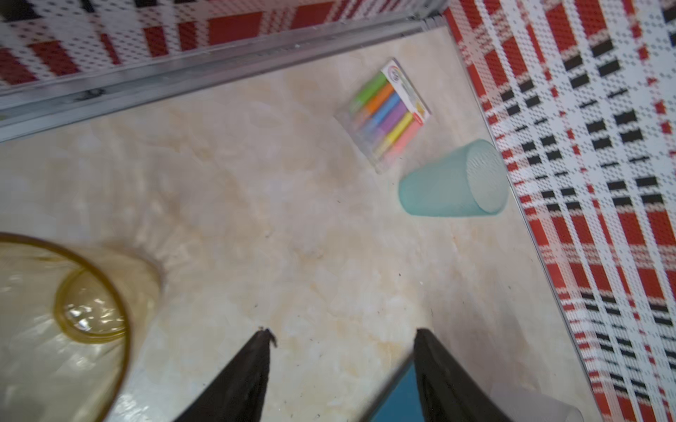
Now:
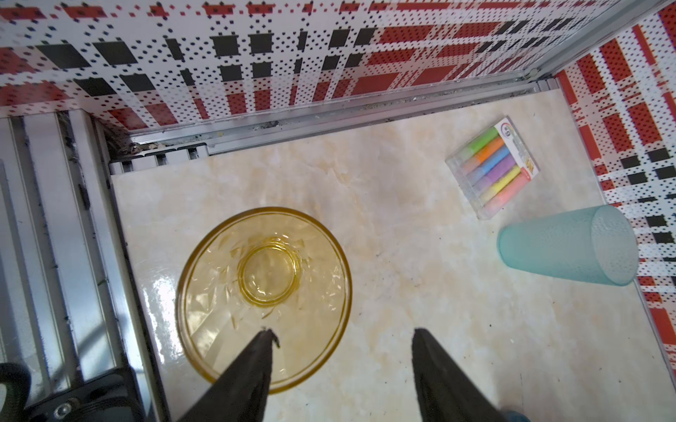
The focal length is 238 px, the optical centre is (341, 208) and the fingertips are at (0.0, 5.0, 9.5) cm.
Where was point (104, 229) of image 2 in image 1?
out of view
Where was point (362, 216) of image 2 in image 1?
[239, 196]
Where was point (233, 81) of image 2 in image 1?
out of view
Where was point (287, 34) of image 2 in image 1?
out of view
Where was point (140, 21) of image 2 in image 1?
out of view
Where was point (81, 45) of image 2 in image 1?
out of view
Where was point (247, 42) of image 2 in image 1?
out of view
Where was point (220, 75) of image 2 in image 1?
out of view
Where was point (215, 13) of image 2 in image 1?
out of view
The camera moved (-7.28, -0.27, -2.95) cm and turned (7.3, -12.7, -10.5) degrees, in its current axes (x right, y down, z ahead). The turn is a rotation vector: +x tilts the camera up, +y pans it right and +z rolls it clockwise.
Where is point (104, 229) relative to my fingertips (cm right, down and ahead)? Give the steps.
Same point in image 1: out of view, so can't triangulate
Estimated depth ≈ 21.2 cm
Right of the camera = (x - centre x) × depth / focal length = (104 - 341) × 21.2 / 238 = -21.1 cm
Down from the camera = (y - centre y) × depth / focal length = (229 - 208) × 21.2 / 238 = 1.9 cm
From the fingertips = (right, down, depth) - fingertips = (-21.1, 1.9, 21.2) - (0.0, 5.0, 9.5) = (-21.1, -3.1, 11.7) cm
Is that point where the fingertips would close? no
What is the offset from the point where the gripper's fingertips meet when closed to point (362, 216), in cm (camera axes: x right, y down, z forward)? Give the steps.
Same point in image 1: (239, 196)
Lens distortion: small
With the camera's turn undone = (239, 196) rotated by (-7.3, 12.7, 10.5) degrees = (298, 214)
Parallax in x = 298 - 362 = -64 px
Pixels from centre = 298 - 341 = -43 px
Depth = (focal length × move right - pixels from centre × move ahead) / parallax = (238 × (-7.28) - (-43) × (-2.95)) / (-64) = (-1732.64 - 126.85) / (-64) = -1859.49 / (-64) = 29.1 cm
Right of the camera = (x - centre x) × depth / focal length = (362 - 341) × 29.1 / 238 = 2.6 cm
Down from the camera = (y - centre y) × depth / focal length = (216 - 208) × 29.1 / 238 = 1.0 cm
From the fingertips = (right, down, depth) - fingertips = (2.6, 1.0, 29.1) - (0.0, 5.0, 9.5) = (2.6, -4.0, 19.6) cm
Is that point where the fingertips would close? no
